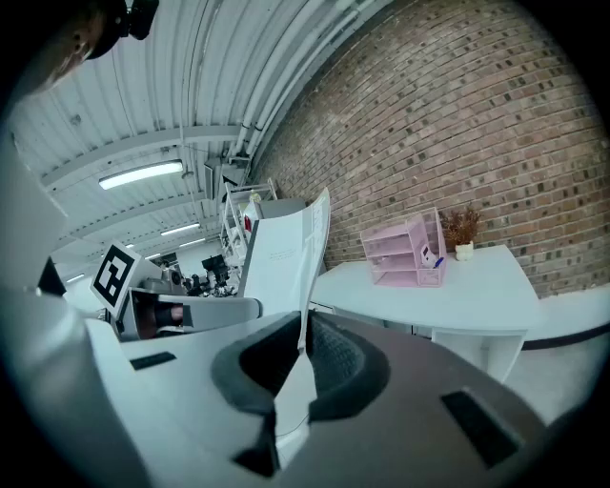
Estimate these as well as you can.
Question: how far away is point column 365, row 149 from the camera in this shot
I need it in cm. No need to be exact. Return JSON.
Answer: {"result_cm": 86}

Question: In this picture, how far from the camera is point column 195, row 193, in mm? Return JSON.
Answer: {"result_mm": 2752}

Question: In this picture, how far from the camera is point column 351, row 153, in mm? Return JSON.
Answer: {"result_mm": 950}

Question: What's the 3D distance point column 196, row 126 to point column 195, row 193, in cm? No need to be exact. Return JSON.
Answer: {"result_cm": 188}

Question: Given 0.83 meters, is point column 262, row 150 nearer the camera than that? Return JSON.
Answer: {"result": false}

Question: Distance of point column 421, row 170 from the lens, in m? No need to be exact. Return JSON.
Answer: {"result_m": 0.64}

